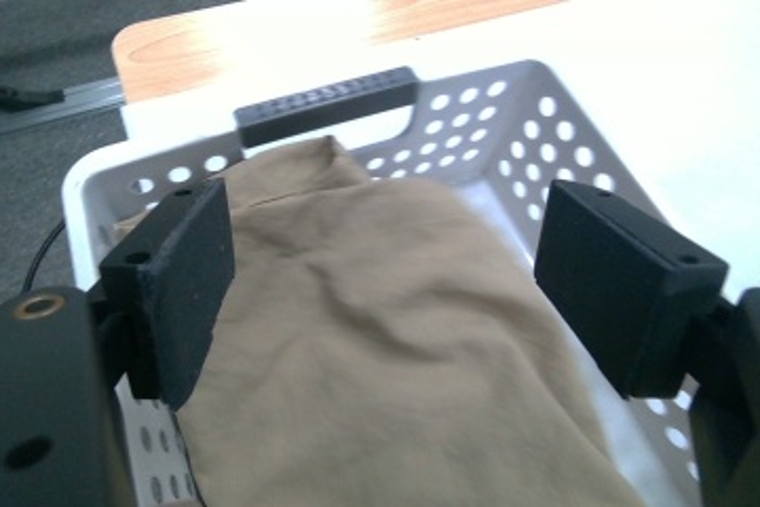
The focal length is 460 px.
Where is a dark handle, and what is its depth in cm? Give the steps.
Position in the image: (328, 102)
Opposite edges: (239, 129), (419, 81)
Size in pixels = sqrt((419 - 239)^2 + (129 - 81)^2) = 186 px
Physical size: about 7.7 cm
Distance from the camera = focal length * physical size / size in pixels = 460 * 7.7 / 186 = 19.0 cm
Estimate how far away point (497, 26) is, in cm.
33.2
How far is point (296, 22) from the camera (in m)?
0.347
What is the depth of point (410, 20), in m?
0.348
